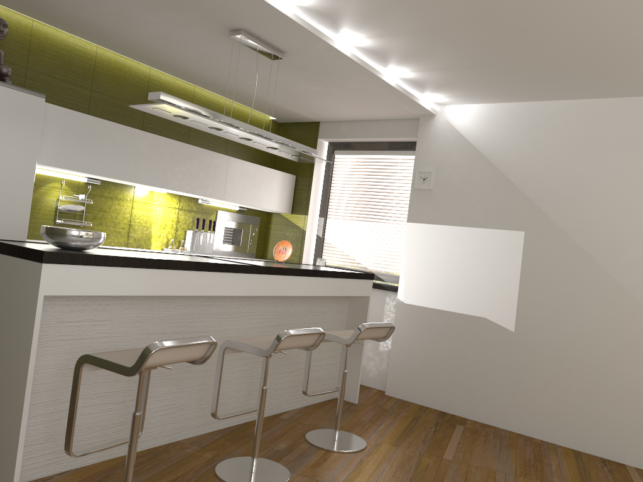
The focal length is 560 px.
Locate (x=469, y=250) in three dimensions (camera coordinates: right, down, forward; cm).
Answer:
(130, 8, 491)

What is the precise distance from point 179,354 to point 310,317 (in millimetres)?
2208

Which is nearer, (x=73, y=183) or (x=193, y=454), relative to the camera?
(x=193, y=454)

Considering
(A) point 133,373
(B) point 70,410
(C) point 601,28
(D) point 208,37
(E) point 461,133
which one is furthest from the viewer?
(E) point 461,133

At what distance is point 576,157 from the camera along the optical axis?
14.7ft

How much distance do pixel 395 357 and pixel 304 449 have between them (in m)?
1.84

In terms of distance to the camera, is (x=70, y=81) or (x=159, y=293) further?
(x=70, y=81)

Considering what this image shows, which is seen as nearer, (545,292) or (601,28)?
(601,28)

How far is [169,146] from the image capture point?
4756 mm

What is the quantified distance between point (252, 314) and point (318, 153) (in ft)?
4.68

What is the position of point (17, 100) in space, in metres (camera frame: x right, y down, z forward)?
(-1.96, -0.90, 3.58)

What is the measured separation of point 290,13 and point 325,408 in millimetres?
3005

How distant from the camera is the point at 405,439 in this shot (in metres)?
4.04

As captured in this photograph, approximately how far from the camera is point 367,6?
330cm

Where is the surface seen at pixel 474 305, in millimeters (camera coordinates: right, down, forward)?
(1330, 560, 4845)

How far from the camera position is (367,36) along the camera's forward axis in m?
3.74

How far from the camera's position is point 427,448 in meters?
3.90

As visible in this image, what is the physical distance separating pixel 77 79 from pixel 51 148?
30.2 inches

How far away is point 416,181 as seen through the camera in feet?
17.2

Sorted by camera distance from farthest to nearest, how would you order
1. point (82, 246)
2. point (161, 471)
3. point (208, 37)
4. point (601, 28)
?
point (208, 37) > point (601, 28) > point (161, 471) > point (82, 246)

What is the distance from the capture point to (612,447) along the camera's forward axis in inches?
164

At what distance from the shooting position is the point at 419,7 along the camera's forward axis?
322cm

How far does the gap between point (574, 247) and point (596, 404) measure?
1211 millimetres
